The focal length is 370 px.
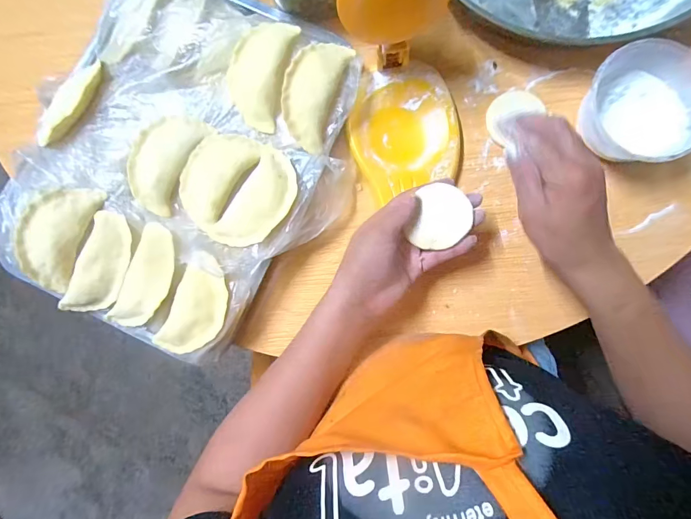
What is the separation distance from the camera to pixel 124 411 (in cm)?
122.5

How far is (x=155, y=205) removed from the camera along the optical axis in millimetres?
392

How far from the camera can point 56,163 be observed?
398 millimetres

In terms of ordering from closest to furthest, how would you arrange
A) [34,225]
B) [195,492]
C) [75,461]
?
[195,492]
[34,225]
[75,461]

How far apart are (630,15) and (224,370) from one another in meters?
1.23

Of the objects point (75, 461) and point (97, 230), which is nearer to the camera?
point (97, 230)

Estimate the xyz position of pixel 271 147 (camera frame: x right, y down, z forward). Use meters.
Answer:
(-0.078, -0.118, 0.395)

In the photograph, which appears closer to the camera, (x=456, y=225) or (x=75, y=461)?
(x=456, y=225)

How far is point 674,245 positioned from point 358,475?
16.38 inches

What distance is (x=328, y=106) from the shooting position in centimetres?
38.6

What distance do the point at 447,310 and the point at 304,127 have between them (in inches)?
9.67

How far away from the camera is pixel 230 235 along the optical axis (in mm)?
383

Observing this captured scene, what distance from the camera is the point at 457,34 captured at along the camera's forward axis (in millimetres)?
417

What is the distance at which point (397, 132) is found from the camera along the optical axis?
1.355 ft

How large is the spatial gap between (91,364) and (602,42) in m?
1.50

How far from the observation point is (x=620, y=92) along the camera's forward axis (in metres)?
0.40

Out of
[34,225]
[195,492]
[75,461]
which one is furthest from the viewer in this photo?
[75,461]

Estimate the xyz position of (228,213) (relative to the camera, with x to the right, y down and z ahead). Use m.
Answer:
(-0.121, -0.048, 0.385)

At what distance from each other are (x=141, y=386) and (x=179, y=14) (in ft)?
3.83

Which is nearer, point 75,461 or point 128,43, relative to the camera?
point 128,43

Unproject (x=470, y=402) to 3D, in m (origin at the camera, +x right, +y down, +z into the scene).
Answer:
(0.079, 0.091, 0.238)

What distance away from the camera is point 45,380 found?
1206 millimetres

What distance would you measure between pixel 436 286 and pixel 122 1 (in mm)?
460
